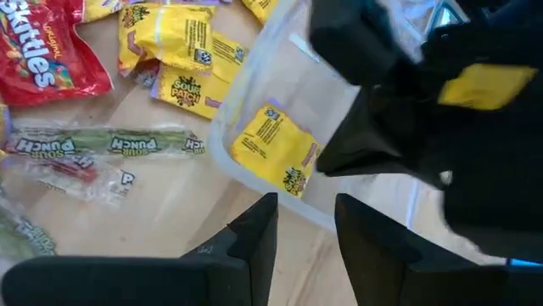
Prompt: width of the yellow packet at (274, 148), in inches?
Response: Close to 3.0 in.

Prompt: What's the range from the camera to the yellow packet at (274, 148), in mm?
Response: Approximately 256 mm.

